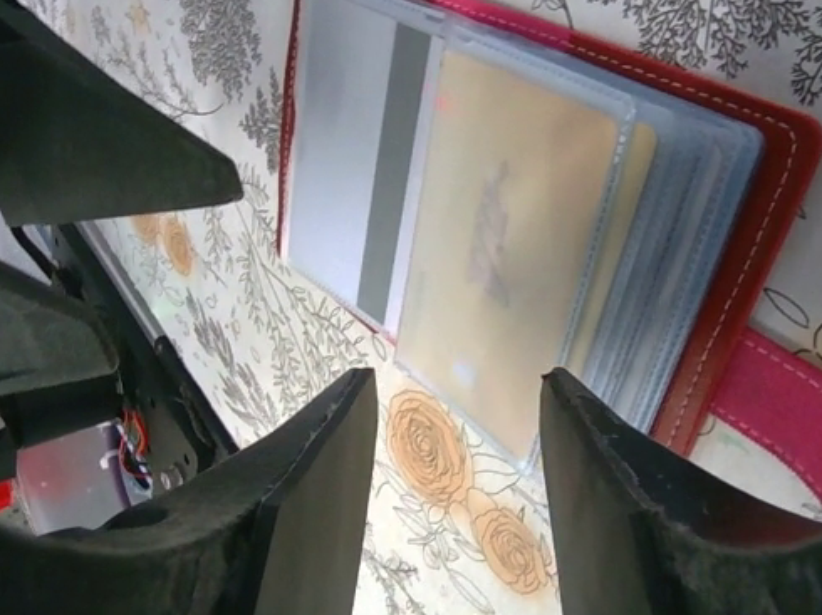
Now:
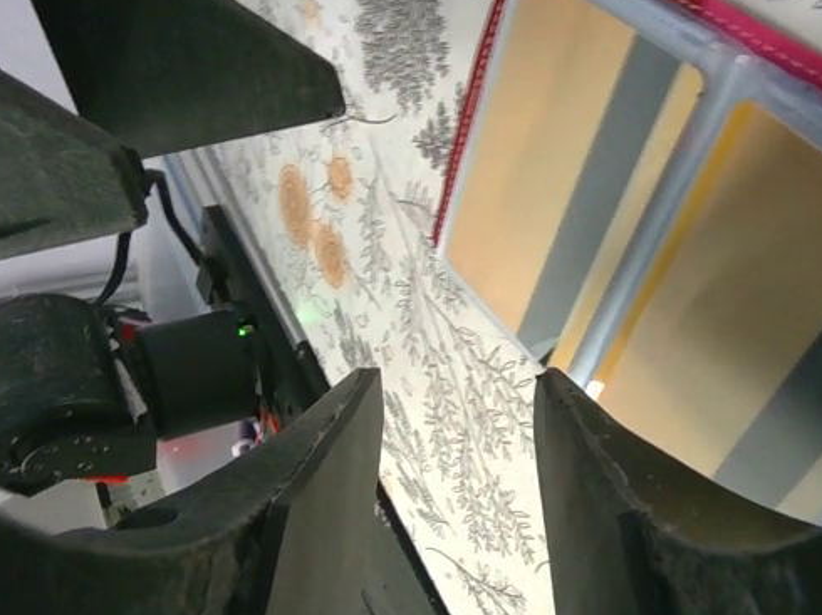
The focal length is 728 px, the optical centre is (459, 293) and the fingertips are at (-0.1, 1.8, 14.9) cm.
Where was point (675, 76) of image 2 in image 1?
[429, 47]
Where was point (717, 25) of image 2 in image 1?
[446, 7]
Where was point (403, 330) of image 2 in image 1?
[247, 302]
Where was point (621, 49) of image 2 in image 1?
[390, 36]
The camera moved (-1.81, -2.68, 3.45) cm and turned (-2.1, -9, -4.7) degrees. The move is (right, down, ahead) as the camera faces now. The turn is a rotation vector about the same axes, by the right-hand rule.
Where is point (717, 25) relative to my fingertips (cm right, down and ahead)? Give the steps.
In image 1: (446, 7)
Lens distortion: small
Corrected for the turn = (446, 7) rotated by (2.1, 9, 4.7) degrees = (587, -23)
Shift in x = 587 - 717 = -130 px
Pixels from centre = 587 - 459 = 128 px
Depth = (focal length * move right - pixels from centre * move ahead) / shift = (728 * (-1.81) - 128 * 3.45) / (-130) = (-1317.68 - 441.6) / (-130) = -1759.28 / (-130) = 13.5 cm
Right of the camera = (x - centre x) * depth / focal length = (717 - 459) * 13.5 / 728 = 4.8 cm
Down from the camera = (y - centre y) * depth / focal length = (25 - 293) * 13.5 / 728 = -5.0 cm
From the fingertips = (right, down, depth) - fingertips = (4.8, -5.0, 13.5) - (-0.1, 1.8, 14.9) = (4.9, -6.8, -1.4) cm
If I closed now, would that point be between the fingertips? no
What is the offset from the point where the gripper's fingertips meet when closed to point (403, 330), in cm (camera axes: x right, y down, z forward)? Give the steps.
In image 1: (247, 302)
Lens distortion: small
Corrected for the turn = (247, 302) rotated by (2.1, 9, 4.7) degrees = (367, 263)
Shift in y = 263 - 330 = -67 px
Pixels from centre = 263 - 293 = -30 px
Depth = (focal length * move down - pixels from centre * move ahead) / shift = (728 * (-2.68) - (-30) * 3.45) / (-67) = (-1951.04 - (-103.5)) / (-67) = -1847.54 / (-67) = 27.6 cm
Right of the camera = (x - centre x) * depth / focal length = (403 - 459) * 27.6 / 728 = -2.1 cm
Down from the camera = (y - centre y) * depth / focal length = (330 - 293) * 27.6 / 728 = 1.4 cm
From the fingertips = (right, down, depth) - fingertips = (-2.1, 1.4, 27.6) - (-0.1, 1.8, 14.9) = (-2.0, -0.4, 12.7) cm
If I closed now, would that point be between the fingertips? no
